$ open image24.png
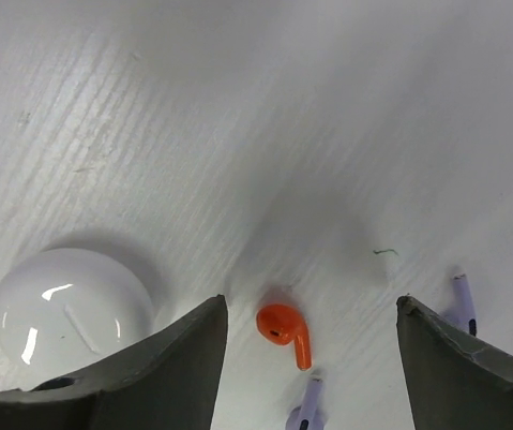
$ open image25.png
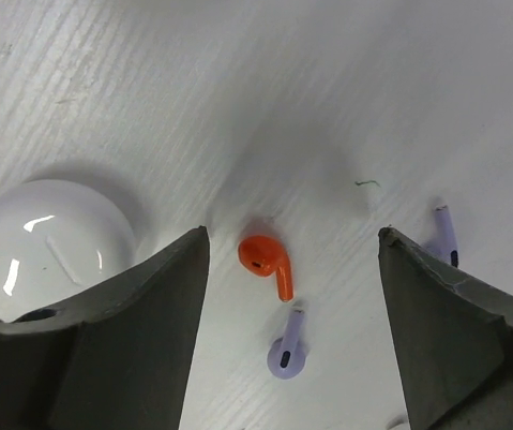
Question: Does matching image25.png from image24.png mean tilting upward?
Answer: No.

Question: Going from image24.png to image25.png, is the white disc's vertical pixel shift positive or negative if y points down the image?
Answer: Negative.

